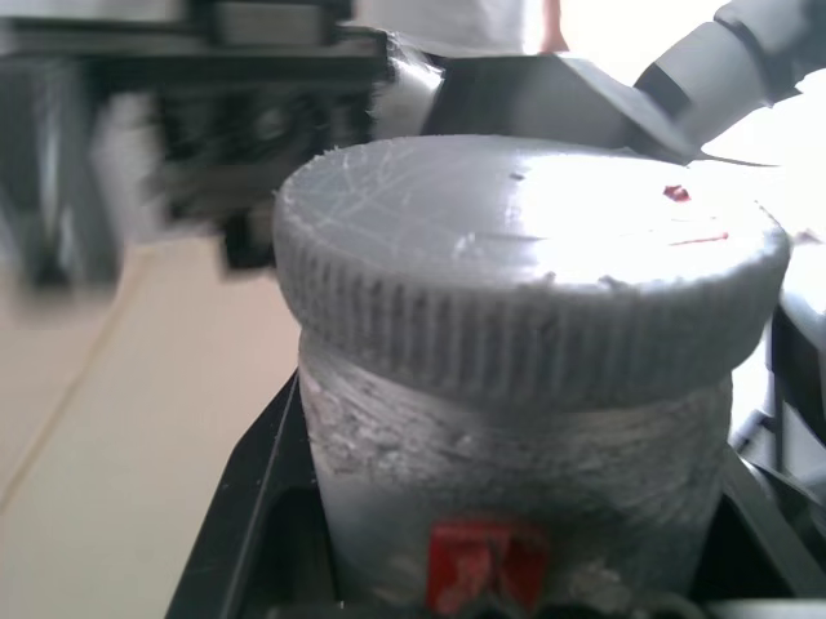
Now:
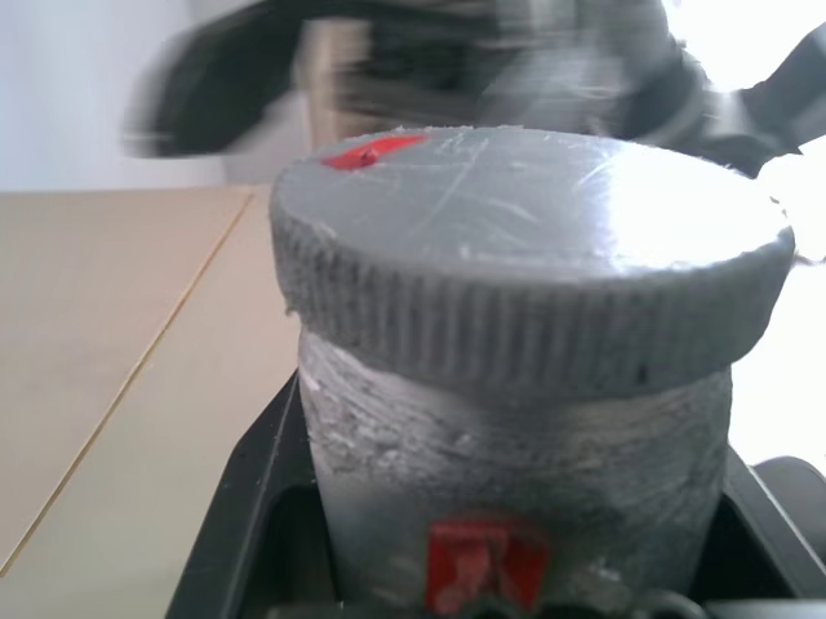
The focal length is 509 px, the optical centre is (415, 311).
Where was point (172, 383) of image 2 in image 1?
[52, 464]
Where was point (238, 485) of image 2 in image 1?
on the gripper
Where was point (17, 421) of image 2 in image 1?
out of view
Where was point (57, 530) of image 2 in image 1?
out of view
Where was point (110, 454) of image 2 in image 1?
out of view
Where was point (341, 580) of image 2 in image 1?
on the gripper
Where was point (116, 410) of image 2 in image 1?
out of view
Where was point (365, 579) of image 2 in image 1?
on the gripper
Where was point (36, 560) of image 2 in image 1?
out of view
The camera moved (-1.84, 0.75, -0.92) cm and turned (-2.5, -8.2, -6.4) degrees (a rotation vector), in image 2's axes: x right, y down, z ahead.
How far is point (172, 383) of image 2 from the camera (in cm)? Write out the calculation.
Same point in image 1: (52, 464)
Lens distortion: too large to triangulate
Estimated depth ~ 36.0 cm
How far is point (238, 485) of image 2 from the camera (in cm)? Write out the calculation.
Same point in image 1: it moves with the camera, so can't triangulate
Estimated depth ~ 6.0 cm
